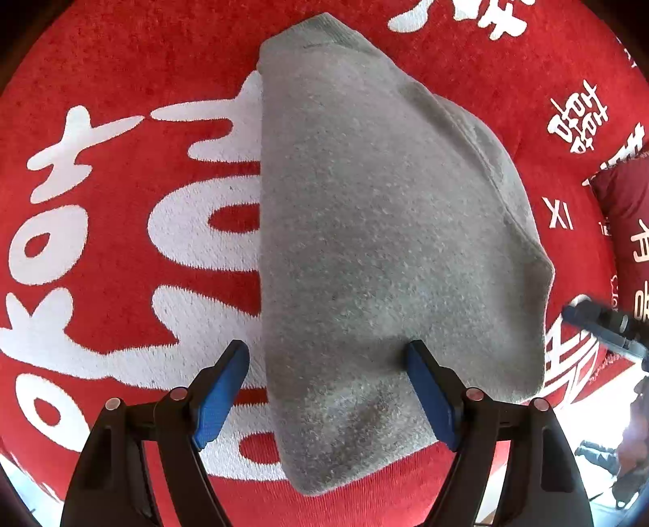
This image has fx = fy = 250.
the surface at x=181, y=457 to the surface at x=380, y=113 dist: 17.6 cm.
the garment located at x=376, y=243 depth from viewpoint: 10.4 cm.
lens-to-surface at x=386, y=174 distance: 11.0 cm.
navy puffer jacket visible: False.
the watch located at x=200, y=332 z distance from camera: No watch in this image.
